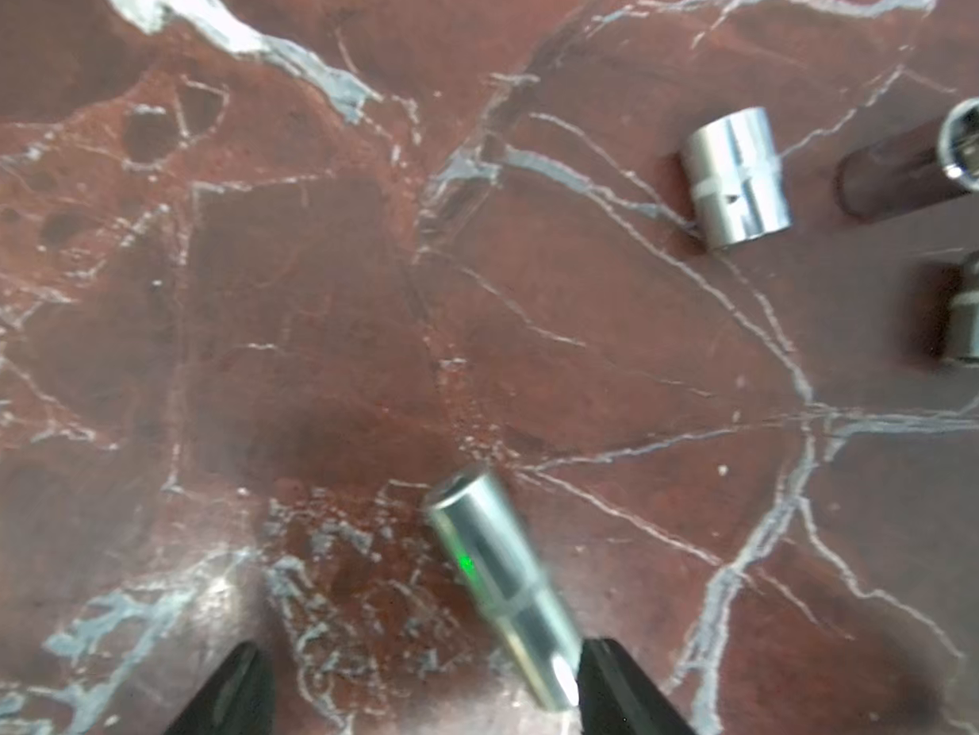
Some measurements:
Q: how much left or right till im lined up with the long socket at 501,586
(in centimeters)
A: Right 1.5 cm
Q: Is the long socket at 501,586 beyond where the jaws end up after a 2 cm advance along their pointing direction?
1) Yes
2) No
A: 2
